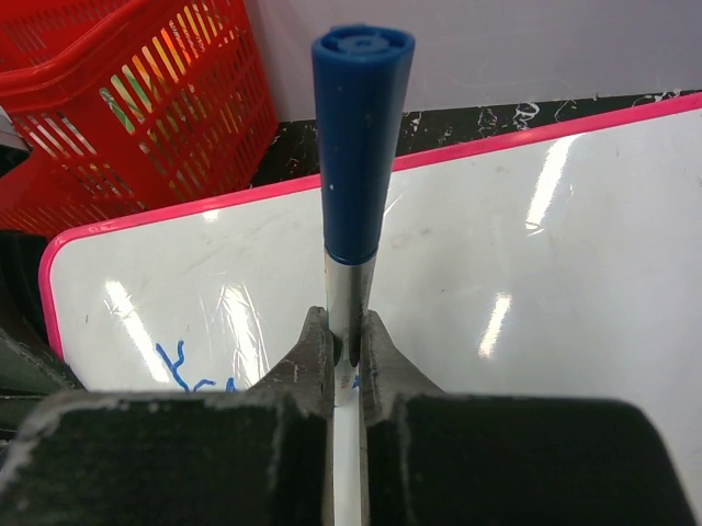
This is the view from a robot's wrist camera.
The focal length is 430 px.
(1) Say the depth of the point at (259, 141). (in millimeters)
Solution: 568 millimeters
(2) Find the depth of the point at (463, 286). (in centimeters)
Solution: 17.9 centimeters
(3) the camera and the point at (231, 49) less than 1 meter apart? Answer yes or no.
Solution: yes
